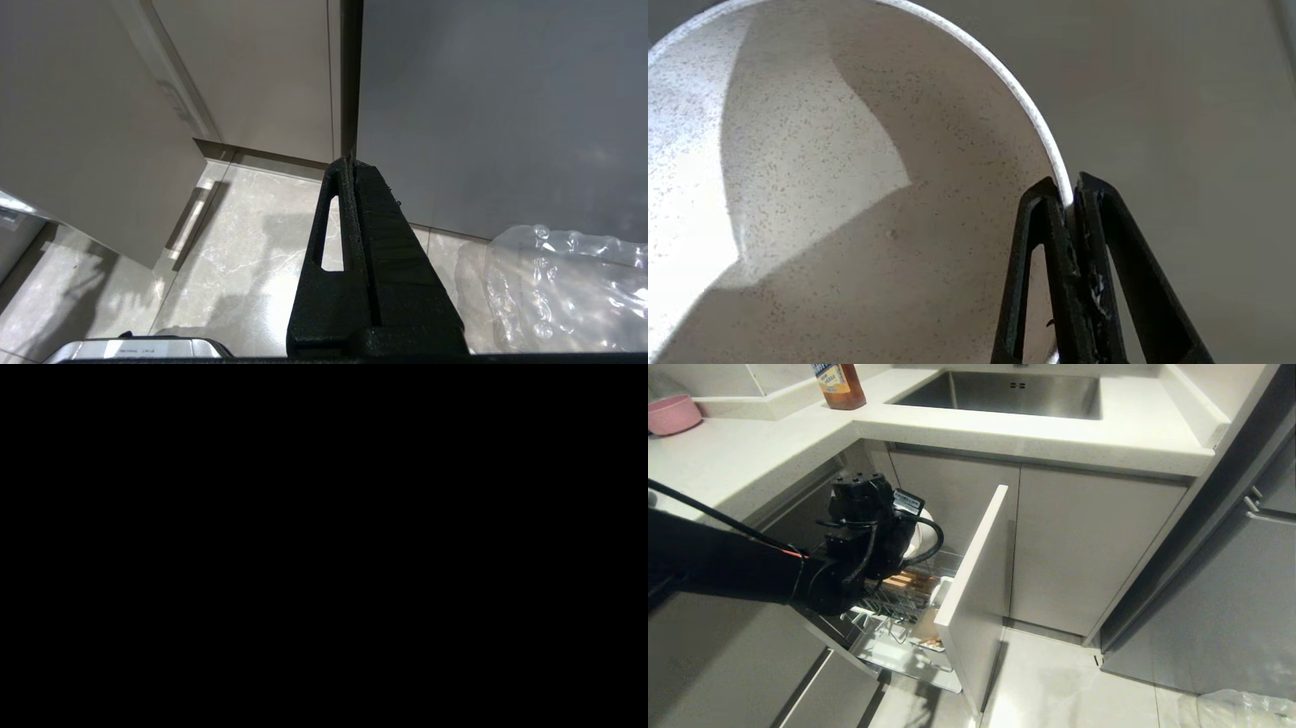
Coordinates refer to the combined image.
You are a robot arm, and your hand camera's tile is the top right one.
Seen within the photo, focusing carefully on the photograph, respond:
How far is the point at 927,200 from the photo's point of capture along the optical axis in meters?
0.182

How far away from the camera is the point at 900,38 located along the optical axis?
152mm

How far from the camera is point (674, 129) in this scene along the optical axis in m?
0.166

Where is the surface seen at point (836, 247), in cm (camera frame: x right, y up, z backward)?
(-4.5, -2.2, -19.0)

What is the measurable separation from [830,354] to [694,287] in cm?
4.5

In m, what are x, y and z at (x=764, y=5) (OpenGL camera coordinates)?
(-0.050, 0.043, -0.147)

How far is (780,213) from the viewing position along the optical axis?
0.620 feet

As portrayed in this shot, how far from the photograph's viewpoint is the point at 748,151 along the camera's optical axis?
7.14 inches

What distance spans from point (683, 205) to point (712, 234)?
13mm

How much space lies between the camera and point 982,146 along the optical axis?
16.7cm

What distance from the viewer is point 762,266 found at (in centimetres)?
19.0

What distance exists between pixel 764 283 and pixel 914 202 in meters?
0.057

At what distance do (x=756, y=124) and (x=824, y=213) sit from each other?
34 mm

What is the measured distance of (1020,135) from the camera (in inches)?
6.05
